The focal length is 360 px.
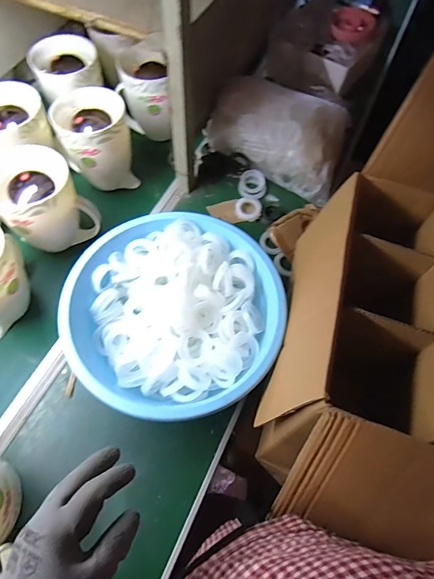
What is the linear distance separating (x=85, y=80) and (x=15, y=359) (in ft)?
2.146

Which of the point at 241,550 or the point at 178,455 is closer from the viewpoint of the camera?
the point at 241,550

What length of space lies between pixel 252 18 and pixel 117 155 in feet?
1.642

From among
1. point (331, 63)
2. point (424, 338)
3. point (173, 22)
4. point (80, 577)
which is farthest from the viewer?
point (331, 63)

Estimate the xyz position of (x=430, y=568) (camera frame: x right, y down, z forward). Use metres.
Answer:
(0.170, 0.222, 0.287)

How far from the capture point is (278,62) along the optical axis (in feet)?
3.527

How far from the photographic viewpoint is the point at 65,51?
84.0 centimetres

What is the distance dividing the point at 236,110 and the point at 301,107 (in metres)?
0.152

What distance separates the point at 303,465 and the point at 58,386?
0.467m

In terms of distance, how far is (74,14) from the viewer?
672 mm

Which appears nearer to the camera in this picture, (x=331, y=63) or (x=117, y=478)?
(x=117, y=478)

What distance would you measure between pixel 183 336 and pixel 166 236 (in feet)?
0.646

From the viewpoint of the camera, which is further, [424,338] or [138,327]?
[138,327]

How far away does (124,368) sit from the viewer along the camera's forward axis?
637 mm

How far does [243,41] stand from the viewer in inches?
35.77

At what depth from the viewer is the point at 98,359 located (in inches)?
24.73

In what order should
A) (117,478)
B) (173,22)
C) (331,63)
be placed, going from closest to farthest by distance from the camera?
(117,478), (173,22), (331,63)

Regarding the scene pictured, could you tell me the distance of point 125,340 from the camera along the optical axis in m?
0.648

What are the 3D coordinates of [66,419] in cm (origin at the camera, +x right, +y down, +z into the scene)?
(-27.0, 23.2, 64.8)

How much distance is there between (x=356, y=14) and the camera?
1043mm

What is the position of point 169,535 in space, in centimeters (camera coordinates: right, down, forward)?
(-7.6, 39.3, 57.6)

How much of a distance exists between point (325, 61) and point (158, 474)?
109.7cm

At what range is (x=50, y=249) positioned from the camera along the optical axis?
0.799 metres
